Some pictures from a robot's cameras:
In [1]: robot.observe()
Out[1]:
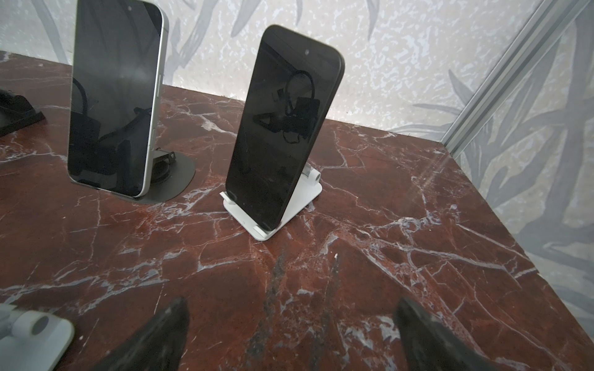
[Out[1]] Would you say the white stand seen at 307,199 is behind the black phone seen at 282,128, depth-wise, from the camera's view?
Yes
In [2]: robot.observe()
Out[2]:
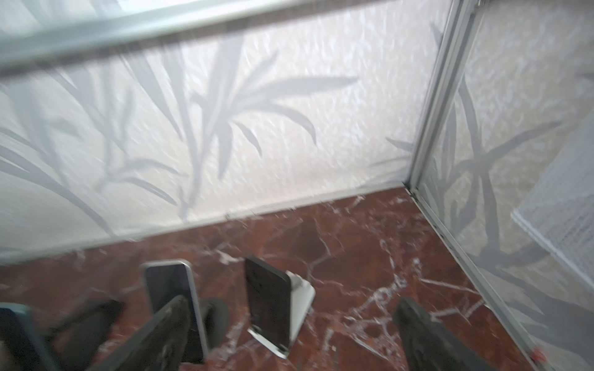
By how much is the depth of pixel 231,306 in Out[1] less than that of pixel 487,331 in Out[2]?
5.2 inches
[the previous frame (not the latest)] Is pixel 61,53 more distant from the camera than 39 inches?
No
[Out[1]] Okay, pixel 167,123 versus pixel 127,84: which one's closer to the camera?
Pixel 127,84
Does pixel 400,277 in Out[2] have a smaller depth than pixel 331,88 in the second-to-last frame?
No
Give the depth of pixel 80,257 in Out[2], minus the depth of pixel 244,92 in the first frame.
3.3 inches
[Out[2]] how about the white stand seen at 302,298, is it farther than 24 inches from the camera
No
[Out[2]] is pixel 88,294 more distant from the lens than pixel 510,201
Yes
